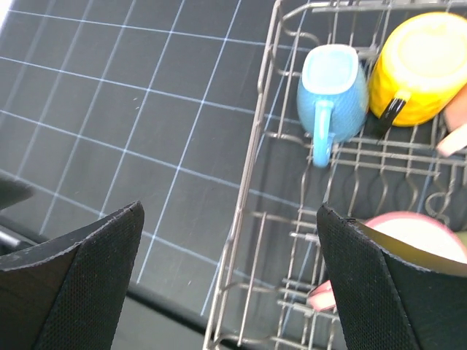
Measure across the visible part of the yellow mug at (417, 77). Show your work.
Real size ≈ 11.2 cm
Edges: (417, 16), (417, 124)
Apparent size = 124 − 16 = 108 px
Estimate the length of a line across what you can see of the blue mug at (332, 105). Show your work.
Real size ≈ 7.6 cm
Edges: (297, 105), (368, 105)
Apparent size = 368 − 297 = 71 px
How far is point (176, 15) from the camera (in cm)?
48.1
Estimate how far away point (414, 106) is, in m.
0.285
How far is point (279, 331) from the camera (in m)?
0.343
